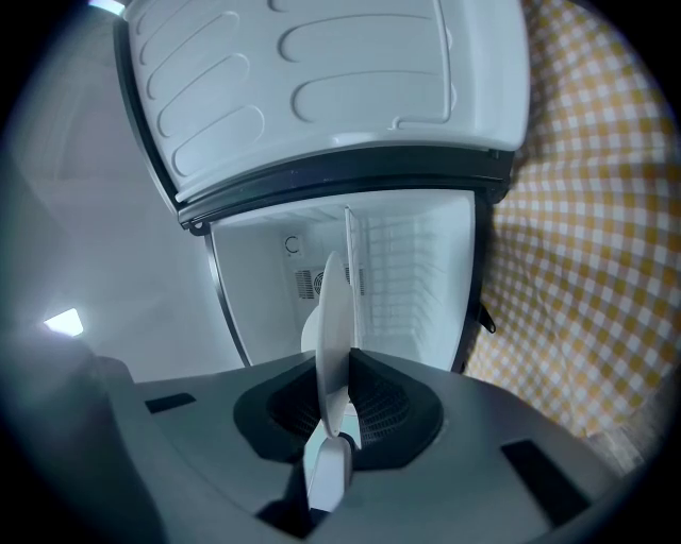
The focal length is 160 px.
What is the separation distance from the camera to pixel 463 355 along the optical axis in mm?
228

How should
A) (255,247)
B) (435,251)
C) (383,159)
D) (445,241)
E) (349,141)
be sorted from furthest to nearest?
(255,247), (435,251), (445,241), (383,159), (349,141)

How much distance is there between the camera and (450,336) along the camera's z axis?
0.242m

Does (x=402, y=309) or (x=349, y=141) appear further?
(x=402, y=309)

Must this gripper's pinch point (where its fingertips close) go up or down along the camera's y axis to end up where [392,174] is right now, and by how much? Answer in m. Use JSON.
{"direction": "up", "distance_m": 0.146}

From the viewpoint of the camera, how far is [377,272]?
1.377 feet

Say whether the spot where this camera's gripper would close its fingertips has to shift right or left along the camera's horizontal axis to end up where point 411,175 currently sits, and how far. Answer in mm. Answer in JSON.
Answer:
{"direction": "right", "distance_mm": 75}

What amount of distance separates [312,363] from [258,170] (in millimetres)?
180

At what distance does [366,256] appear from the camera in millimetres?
413

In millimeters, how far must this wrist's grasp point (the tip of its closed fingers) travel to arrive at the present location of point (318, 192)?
156

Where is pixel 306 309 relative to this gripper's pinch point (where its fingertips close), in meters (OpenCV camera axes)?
(-0.096, 0.063, 0.374)

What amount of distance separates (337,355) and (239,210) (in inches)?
8.80

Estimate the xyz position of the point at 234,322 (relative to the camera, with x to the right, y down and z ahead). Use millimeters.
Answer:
(-211, 101, 279)

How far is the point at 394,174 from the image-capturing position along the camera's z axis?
13.6cm

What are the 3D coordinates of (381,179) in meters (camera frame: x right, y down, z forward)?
(0.040, -0.091, 0.142)

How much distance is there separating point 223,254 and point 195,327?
2.216 meters

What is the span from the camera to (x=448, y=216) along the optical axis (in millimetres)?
225

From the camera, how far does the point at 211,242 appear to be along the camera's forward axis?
0.241 meters

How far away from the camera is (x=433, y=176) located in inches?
5.25

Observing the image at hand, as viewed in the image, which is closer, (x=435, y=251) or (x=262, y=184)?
(x=262, y=184)

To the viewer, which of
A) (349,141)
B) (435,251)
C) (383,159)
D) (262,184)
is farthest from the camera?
(435,251)

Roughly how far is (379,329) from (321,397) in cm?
41.5

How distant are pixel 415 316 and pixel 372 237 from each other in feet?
0.834

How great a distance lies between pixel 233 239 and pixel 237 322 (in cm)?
16.4

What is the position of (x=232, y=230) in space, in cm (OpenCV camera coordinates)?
(-20.4, -7.9, 26.5)

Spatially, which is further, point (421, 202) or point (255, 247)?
point (255, 247)

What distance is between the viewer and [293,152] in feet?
0.422
